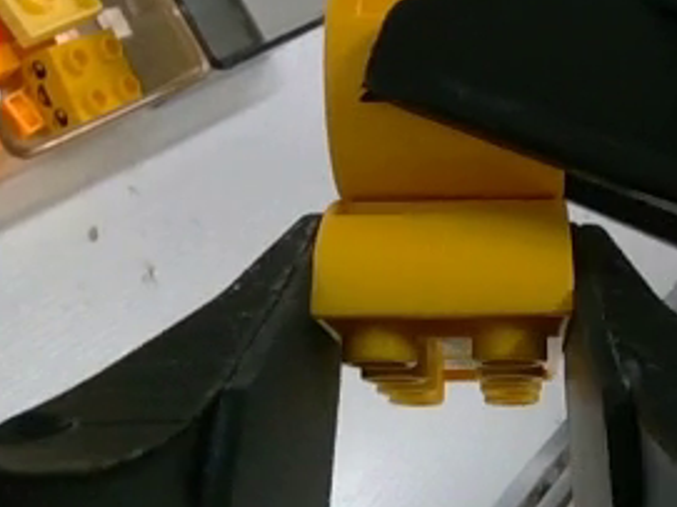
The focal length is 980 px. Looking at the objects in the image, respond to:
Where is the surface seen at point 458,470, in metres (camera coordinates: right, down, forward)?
(0.057, 0.101, 0.472)

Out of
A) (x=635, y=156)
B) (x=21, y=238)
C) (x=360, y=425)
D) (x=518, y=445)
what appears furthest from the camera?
(x=518, y=445)

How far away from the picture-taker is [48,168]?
15.35 inches

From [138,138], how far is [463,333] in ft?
1.010

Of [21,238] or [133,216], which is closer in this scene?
[21,238]

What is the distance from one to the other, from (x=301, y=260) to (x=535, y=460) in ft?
1.324

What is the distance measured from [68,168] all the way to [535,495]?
275 millimetres

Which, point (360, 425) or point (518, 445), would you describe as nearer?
point (360, 425)

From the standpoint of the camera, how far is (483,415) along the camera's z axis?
486mm

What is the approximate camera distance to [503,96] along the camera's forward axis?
0.382 feet

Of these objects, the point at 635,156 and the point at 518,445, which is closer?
the point at 635,156

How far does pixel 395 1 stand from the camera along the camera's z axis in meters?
0.127

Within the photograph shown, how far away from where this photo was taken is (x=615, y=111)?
0.113 m

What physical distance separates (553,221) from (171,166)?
0.311 metres

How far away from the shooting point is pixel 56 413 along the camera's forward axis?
0.275ft

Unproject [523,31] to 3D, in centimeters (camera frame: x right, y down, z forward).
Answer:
(2.2, -2.7, 11.6)

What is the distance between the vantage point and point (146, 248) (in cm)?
40.6

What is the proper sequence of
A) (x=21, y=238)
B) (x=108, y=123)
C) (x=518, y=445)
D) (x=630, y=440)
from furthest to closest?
(x=518, y=445) > (x=108, y=123) > (x=21, y=238) > (x=630, y=440)

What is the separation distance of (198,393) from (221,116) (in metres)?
0.360

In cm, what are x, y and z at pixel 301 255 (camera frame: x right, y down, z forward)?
(-0.4, 0.0, 12.8)

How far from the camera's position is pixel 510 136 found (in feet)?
0.383

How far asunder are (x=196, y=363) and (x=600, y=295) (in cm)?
4.3

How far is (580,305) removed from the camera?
110 millimetres
